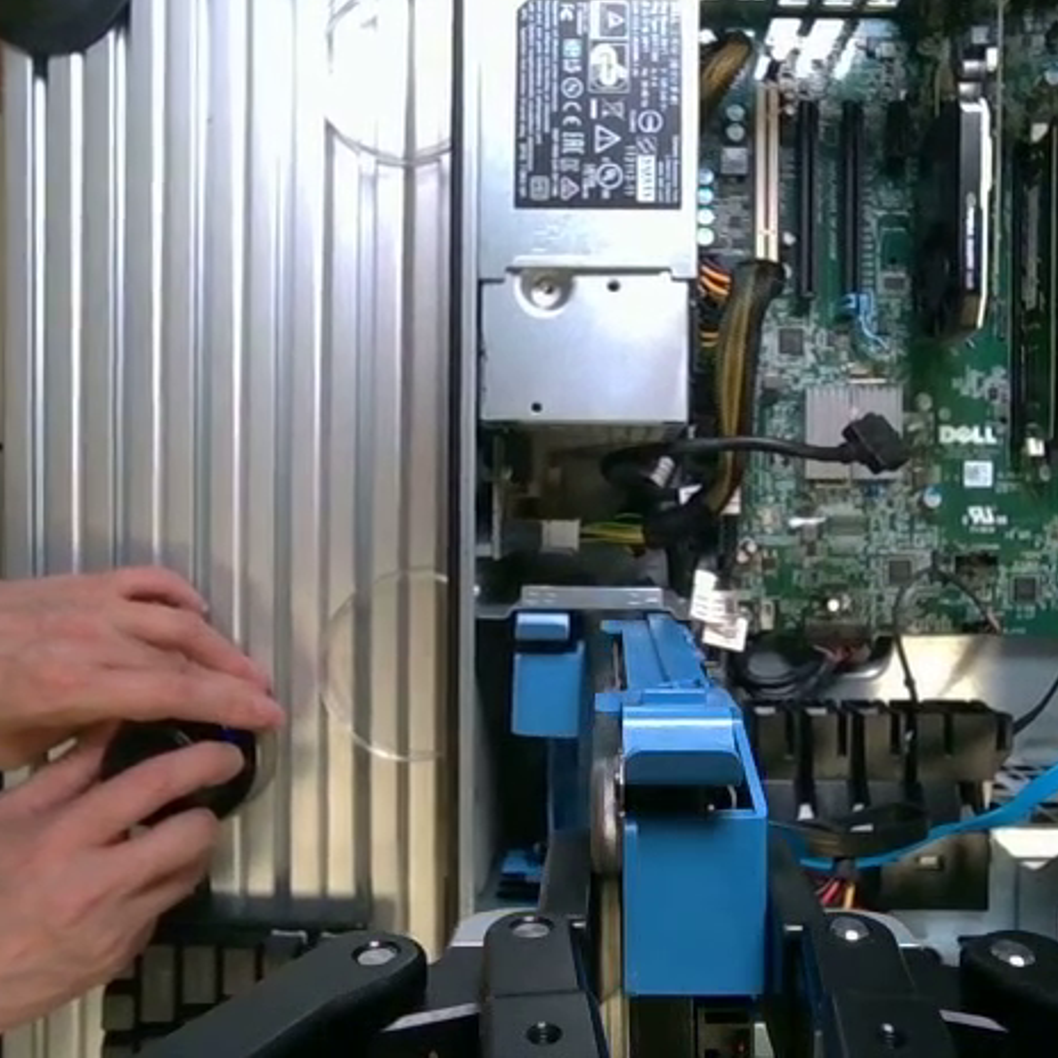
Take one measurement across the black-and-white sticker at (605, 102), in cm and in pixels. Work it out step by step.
Real size ≈ 4.9 cm
Endpoints: (518, 102), (680, 102)
Apparent size = 680 − 518 = 162 px
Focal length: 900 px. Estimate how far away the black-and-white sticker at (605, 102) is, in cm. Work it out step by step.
Distance from the camera = focal length × real size / apparent size = 900 × 4.9 / 162 = 27.2 cm
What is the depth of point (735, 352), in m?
0.34
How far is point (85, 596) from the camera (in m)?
0.39
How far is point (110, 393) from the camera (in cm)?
44.8
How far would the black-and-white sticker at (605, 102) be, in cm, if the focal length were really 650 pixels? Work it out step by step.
Distance from the camera = focal length × real size / apparent size = 650 × 4.9 / 162 = 19.7 cm
